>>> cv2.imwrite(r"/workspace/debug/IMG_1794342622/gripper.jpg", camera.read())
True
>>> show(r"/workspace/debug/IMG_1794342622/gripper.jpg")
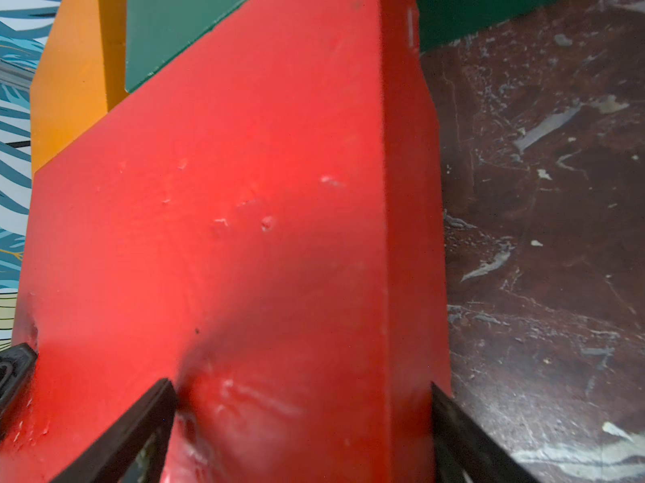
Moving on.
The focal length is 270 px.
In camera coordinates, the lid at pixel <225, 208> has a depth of 3.3in.
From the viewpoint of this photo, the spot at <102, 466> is 2.2in away.
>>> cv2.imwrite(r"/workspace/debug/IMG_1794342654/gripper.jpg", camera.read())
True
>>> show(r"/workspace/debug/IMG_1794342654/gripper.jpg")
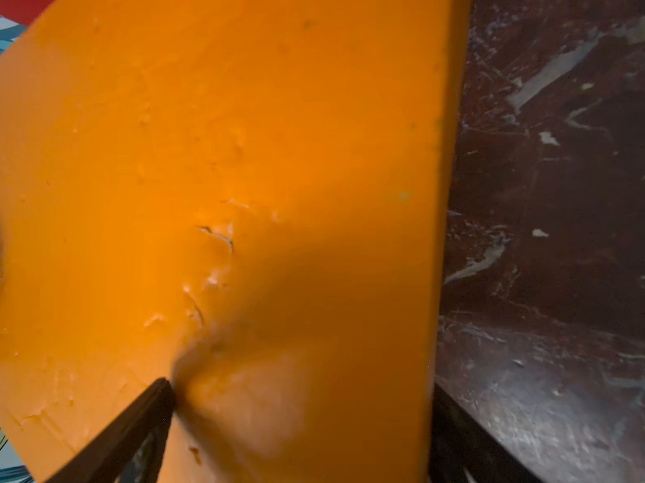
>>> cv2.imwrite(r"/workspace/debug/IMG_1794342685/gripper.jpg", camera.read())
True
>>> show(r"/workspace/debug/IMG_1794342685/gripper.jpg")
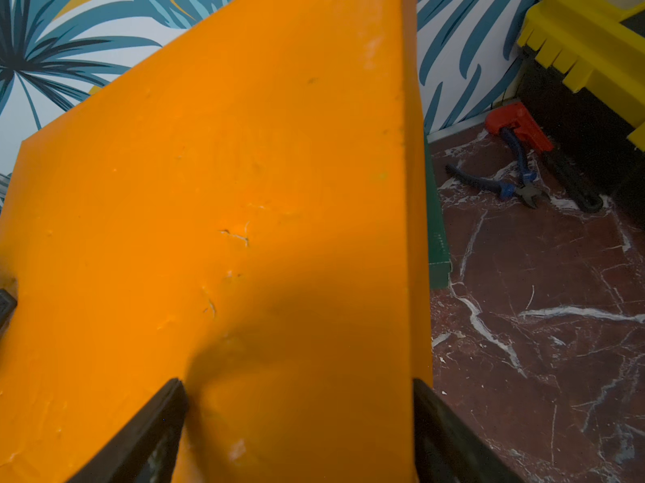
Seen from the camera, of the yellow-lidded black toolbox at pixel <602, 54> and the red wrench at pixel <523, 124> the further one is the red wrench.
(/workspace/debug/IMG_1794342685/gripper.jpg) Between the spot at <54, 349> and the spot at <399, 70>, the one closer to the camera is the spot at <399, 70>.
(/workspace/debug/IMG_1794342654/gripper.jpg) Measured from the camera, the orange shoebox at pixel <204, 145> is 3.3in away.
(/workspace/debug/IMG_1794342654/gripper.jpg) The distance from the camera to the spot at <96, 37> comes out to 4.3in.
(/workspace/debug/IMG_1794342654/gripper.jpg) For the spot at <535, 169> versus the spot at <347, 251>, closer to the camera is the spot at <347, 251>.
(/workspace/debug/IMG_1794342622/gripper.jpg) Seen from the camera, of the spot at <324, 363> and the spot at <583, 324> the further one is the spot at <583, 324>.
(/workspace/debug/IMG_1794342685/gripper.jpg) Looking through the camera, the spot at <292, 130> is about 3.9in away.
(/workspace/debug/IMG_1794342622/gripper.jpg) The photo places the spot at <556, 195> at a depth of 7.3in.
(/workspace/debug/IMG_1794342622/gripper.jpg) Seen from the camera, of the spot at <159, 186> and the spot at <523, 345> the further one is the spot at <523, 345>.
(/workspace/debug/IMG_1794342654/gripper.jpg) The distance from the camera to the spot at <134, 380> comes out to 4.0in.
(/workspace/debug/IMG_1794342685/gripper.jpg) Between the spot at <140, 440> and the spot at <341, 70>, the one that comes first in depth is the spot at <140, 440>.
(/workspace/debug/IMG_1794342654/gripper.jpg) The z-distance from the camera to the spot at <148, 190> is 3.8in.
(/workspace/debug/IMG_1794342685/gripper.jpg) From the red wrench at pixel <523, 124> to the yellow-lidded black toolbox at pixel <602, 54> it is 6.2in.
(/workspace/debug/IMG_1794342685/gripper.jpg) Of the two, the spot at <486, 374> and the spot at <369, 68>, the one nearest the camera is the spot at <369, 68>.
